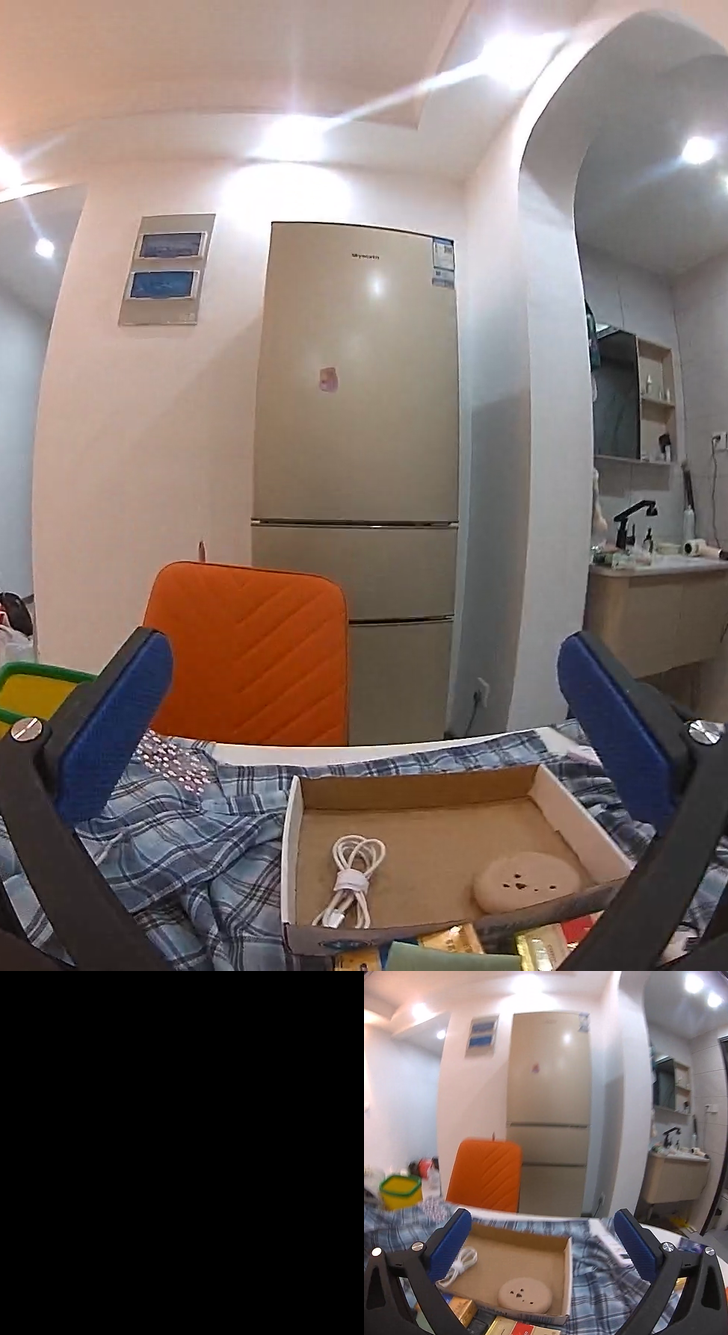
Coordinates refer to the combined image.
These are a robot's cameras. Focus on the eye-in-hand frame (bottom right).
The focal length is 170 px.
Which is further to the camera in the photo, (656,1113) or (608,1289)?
(656,1113)

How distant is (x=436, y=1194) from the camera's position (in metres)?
1.921

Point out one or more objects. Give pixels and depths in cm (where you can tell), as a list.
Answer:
- white remote (613, 1246): 30.4 cm
- coiled white cable (461, 1264)
- shallow cardboard box (514, 1259): 29.0 cm

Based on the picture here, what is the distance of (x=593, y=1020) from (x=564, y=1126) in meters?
1.317

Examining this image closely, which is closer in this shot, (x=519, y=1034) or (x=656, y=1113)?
(x=519, y=1034)

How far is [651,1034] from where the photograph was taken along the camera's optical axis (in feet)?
4.323

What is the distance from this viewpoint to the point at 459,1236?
8.3 centimetres

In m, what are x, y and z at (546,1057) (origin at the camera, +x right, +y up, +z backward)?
(0.003, 0.605, -0.962)

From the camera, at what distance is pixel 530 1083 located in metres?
0.997

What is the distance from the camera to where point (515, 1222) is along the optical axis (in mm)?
428

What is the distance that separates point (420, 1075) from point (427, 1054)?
47.4cm

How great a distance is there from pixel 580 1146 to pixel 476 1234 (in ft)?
2.774

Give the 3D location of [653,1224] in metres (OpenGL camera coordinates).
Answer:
(1.212, -0.792, -1.539)

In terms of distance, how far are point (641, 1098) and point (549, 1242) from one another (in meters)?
1.160

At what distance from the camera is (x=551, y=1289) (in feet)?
0.729

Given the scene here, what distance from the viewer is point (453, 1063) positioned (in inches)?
57.10

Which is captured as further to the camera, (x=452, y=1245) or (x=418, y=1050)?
(x=418, y=1050)

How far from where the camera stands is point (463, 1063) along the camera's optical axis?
57.15 inches
